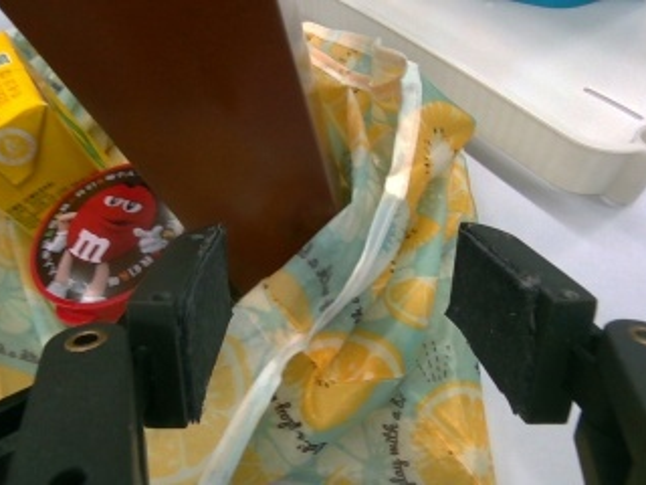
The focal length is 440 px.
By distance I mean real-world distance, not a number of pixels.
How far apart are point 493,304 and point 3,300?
0.626ft

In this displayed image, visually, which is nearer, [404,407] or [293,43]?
[293,43]

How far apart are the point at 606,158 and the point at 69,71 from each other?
20.3cm

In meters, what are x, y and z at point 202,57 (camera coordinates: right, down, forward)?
(-0.025, -0.039, 0.091)

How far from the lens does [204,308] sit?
0.263 feet

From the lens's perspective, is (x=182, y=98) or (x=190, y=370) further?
(x=182, y=98)

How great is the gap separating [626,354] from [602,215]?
178mm

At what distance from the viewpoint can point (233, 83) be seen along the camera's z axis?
0.097 metres

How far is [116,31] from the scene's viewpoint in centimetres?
8.5

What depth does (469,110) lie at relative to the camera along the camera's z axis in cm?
24.0

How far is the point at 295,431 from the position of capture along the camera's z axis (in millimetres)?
142

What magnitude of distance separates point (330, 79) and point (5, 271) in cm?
16.4

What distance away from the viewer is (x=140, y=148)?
0.357ft

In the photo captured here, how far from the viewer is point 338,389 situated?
0.144m

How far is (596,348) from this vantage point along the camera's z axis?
0.071m

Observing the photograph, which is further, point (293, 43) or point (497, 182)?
point (497, 182)

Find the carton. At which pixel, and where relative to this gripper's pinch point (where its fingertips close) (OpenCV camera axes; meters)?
[182,122], offset (-0.040, -0.035, -0.009)

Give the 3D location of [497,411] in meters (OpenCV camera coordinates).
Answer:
(0.069, 0.067, 0.173)
